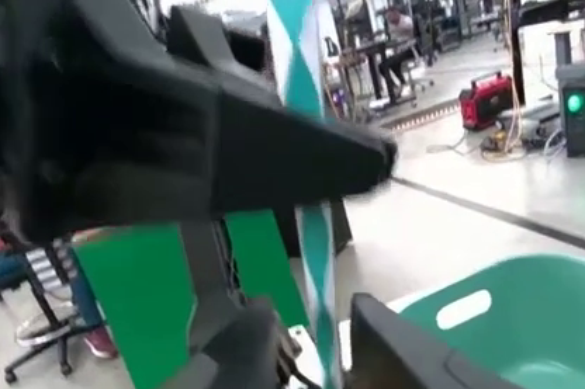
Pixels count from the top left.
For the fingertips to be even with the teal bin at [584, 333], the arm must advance 0.26 m.
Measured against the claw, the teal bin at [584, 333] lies right.
